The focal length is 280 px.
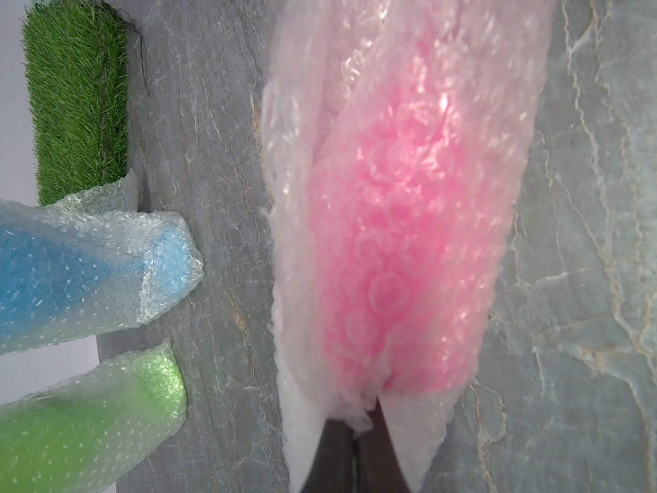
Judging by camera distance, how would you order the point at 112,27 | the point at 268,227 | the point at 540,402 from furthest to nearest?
1. the point at 112,27
2. the point at 268,227
3. the point at 540,402

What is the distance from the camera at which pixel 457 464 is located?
167 millimetres

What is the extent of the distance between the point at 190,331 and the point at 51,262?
13.3 cm

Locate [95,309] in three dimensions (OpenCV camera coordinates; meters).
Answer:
(-0.203, 0.051, 0.260)

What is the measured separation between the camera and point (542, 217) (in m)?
0.129

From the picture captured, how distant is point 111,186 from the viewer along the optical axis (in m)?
0.340

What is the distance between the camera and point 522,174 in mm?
132

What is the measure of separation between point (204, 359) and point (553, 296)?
0.315 metres

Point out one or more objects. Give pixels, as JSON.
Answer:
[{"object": "bubble wrap", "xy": [399, 214]}]

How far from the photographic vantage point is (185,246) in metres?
0.287

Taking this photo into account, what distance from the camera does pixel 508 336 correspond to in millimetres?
143

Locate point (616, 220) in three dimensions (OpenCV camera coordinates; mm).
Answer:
(130, -11, 114)

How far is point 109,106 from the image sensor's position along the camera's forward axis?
33.6 centimetres

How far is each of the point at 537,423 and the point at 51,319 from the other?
1.118 feet

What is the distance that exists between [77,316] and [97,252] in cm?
5.1

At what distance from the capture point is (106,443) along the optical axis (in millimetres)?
264

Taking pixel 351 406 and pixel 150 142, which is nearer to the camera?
pixel 351 406

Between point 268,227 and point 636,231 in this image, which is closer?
point 636,231
